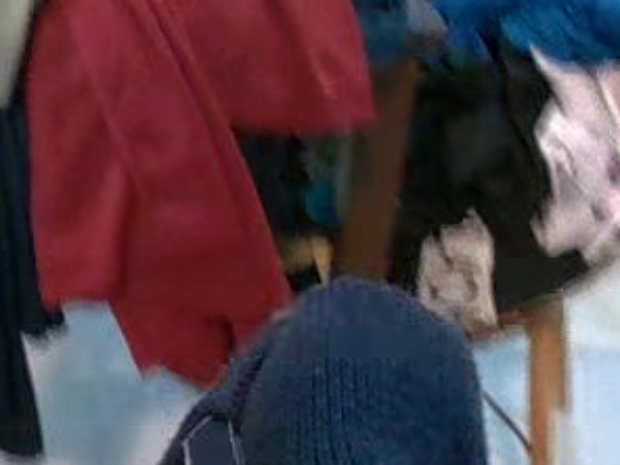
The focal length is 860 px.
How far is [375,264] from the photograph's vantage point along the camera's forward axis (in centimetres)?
75.5

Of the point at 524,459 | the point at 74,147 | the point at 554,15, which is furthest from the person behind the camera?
the point at 524,459

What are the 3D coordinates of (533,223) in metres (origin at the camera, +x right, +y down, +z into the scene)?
(0.182, -0.006, 0.743)

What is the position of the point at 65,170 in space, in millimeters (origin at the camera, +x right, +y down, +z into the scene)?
(-154, -39, 533)

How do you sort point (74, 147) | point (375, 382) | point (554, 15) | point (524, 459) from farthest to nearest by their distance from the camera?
point (524, 459) > point (554, 15) > point (74, 147) > point (375, 382)

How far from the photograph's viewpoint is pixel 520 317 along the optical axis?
0.77 metres

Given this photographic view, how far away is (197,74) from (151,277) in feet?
0.44

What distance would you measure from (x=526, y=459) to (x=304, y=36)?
84.5 cm

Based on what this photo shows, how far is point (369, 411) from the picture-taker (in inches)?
3.61

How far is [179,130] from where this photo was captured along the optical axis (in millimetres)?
521

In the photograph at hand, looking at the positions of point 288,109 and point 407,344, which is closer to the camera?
point 407,344

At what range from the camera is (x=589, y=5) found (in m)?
0.76

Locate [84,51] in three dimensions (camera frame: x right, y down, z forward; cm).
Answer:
(-13.5, -10.8, 51.2)

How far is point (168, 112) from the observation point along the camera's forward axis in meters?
0.52

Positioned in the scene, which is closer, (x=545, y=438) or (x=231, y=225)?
(x=231, y=225)

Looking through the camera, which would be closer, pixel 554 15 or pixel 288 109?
pixel 288 109

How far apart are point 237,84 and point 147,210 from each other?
9.5 cm

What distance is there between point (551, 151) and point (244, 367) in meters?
0.65

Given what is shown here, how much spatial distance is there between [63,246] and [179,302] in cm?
8.5

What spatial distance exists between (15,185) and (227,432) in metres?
0.49

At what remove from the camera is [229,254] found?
55.3cm

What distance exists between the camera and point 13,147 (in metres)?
0.54

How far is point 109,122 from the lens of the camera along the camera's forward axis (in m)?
0.52
